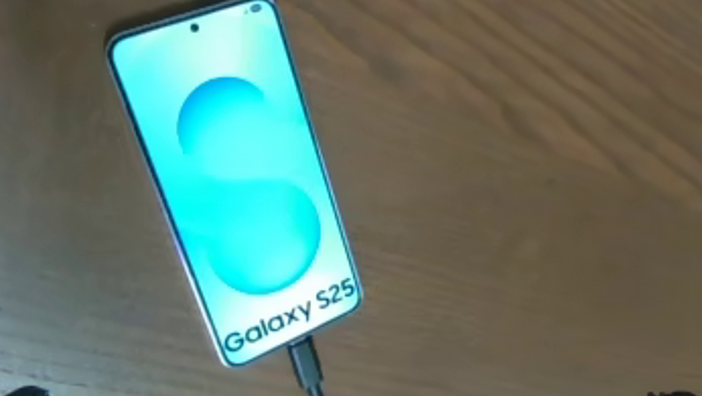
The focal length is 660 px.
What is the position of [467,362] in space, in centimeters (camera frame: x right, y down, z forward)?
(6.3, 8.8, 35.5)

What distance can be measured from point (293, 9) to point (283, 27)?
1.1 centimetres

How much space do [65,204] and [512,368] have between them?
0.251 m

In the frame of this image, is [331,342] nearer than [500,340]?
Yes

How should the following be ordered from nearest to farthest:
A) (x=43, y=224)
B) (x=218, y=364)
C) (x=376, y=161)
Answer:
(x=43, y=224), (x=218, y=364), (x=376, y=161)

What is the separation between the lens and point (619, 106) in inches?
14.85

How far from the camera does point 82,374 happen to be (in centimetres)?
26.2

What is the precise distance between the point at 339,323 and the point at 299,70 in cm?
12.0

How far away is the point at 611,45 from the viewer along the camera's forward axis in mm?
367

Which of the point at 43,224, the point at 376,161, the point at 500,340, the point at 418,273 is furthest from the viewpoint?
the point at 500,340

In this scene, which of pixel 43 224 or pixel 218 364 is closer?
pixel 43 224

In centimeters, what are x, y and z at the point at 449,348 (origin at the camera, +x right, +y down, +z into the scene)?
(5.2, 7.9, 34.7)

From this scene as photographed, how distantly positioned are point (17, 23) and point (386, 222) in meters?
0.176

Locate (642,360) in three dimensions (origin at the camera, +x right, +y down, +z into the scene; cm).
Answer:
(18.8, 10.5, 42.4)

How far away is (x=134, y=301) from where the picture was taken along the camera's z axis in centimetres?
26.7

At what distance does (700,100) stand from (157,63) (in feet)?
1.095

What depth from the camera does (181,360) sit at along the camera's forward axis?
280mm

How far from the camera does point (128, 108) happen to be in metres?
0.249

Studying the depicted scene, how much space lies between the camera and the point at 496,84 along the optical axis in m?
0.334

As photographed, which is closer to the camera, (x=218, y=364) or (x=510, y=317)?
(x=218, y=364)

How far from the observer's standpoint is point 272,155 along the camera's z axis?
0.275 meters

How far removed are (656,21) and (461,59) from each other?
141 mm

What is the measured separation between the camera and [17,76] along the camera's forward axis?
0.768 feet
